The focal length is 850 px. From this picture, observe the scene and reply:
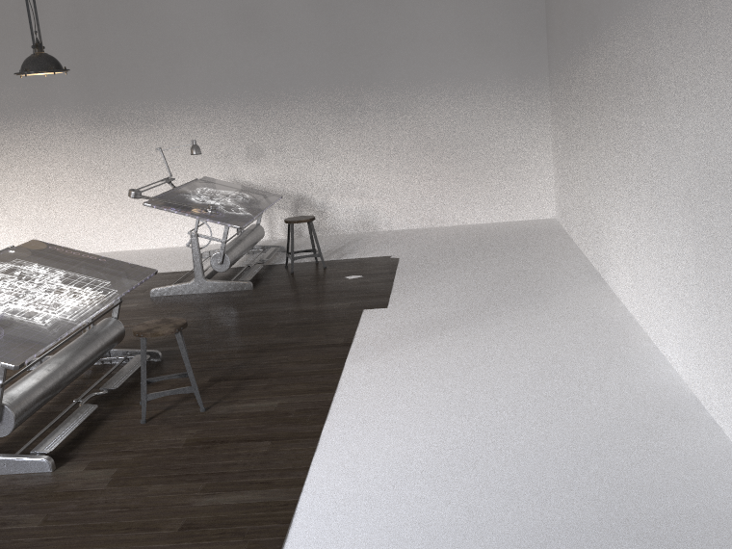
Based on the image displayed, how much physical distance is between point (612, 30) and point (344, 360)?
119 inches

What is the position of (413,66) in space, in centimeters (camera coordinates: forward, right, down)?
(1001, 56, -245)

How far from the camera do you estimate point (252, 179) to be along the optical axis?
34.4 ft

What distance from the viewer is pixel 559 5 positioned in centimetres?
860

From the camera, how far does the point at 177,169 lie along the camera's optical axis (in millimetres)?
10542

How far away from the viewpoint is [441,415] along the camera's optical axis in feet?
15.3

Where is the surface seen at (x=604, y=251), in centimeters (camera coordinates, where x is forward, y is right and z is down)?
(705, 200, -19)

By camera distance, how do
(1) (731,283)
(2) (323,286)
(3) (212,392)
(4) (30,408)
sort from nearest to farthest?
(1) (731,283) → (4) (30,408) → (3) (212,392) → (2) (323,286)

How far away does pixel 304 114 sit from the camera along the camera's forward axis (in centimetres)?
1026

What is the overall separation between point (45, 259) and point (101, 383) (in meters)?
0.91

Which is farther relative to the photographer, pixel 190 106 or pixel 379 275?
pixel 190 106

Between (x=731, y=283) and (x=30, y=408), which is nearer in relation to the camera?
(x=731, y=283)

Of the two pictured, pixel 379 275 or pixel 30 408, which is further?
pixel 379 275

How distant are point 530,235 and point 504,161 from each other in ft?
4.12

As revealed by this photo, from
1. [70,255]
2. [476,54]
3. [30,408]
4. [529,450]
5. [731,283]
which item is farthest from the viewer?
[476,54]

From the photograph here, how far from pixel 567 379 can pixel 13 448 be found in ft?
10.3

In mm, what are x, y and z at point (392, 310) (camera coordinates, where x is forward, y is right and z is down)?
(6858, 214, 289)

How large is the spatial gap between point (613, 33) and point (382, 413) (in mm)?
3255

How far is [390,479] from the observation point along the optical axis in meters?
3.98

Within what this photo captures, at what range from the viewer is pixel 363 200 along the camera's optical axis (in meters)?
10.4

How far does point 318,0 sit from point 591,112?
4.16 meters

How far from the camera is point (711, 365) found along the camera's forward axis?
4220mm

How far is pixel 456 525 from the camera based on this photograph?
352cm
